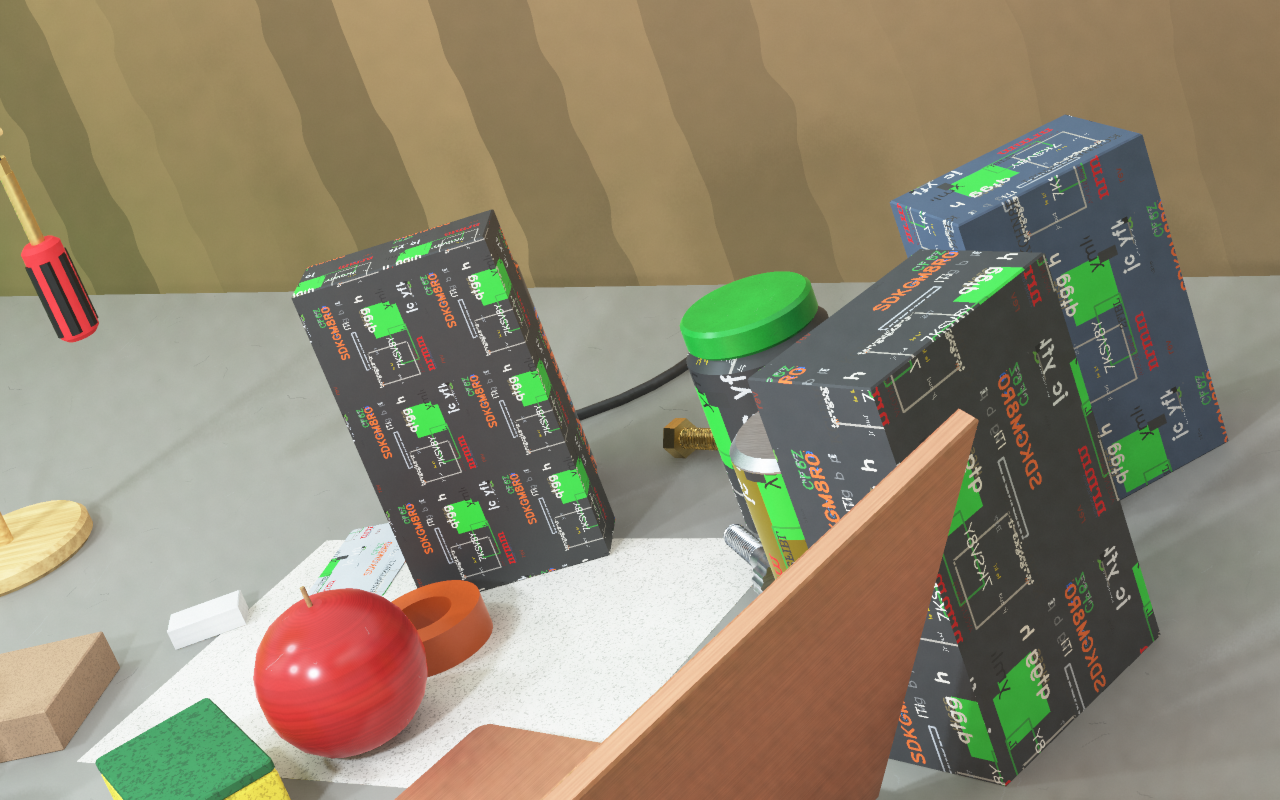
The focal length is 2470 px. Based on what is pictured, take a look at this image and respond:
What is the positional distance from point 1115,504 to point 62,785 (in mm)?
559

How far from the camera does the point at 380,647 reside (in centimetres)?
111.9

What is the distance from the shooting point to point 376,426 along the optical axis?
4.032 feet

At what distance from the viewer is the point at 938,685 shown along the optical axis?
3.102 ft

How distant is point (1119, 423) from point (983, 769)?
0.222 m

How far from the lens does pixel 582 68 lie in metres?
1.679

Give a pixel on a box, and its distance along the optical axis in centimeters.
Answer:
[1021,512], 94.3 centimeters

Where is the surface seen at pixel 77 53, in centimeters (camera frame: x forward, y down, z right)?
(204.8, -28.8, -46.7)

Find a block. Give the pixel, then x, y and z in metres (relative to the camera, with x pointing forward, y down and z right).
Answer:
(208, 620), at (1.324, 0.118, -0.232)

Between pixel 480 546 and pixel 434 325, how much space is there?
12.3 cm

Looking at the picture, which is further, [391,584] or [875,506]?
[391,584]

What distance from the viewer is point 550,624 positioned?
120.5 centimetres

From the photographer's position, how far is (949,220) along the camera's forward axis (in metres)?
1.062

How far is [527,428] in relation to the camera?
4.016 feet

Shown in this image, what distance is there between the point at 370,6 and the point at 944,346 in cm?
96.6

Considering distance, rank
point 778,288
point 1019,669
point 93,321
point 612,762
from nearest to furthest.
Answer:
point 612,762
point 1019,669
point 778,288
point 93,321

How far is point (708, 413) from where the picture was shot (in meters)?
1.182

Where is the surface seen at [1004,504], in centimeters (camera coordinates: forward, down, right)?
(93.6, 4.0, 13.8)
